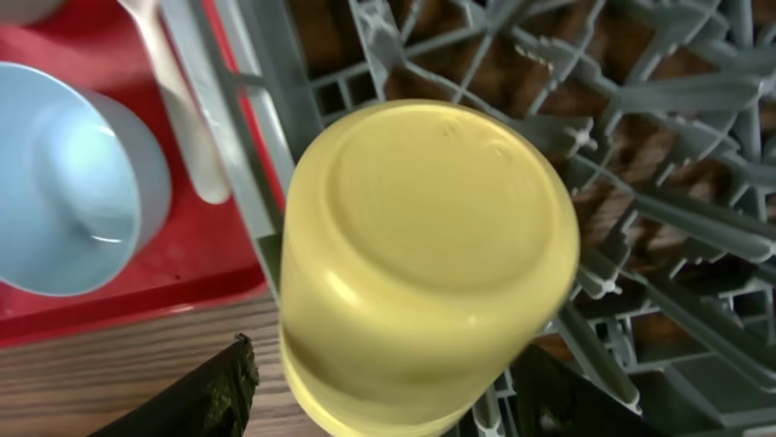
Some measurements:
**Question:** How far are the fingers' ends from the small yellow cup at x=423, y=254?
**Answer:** 0.04 meters

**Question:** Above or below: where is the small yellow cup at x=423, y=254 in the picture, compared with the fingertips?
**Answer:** above

